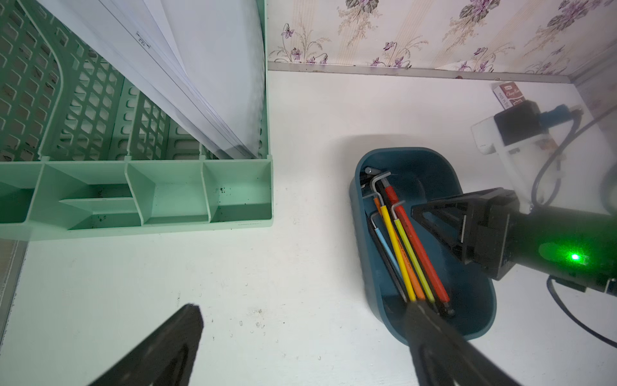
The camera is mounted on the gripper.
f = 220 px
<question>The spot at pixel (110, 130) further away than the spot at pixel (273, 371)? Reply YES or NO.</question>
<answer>YES.</answer>
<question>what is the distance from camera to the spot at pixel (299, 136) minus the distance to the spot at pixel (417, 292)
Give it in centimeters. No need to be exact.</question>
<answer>~7cm.</answer>
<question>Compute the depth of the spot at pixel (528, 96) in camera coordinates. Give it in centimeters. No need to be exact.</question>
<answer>~52cm.</answer>
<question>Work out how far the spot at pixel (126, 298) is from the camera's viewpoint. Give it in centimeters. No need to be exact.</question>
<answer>~28cm.</answer>
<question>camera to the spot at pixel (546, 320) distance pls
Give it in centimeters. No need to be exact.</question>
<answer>~35cm.</answer>
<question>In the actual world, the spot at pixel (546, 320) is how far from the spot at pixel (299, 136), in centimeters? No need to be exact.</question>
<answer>~50cm.</answer>
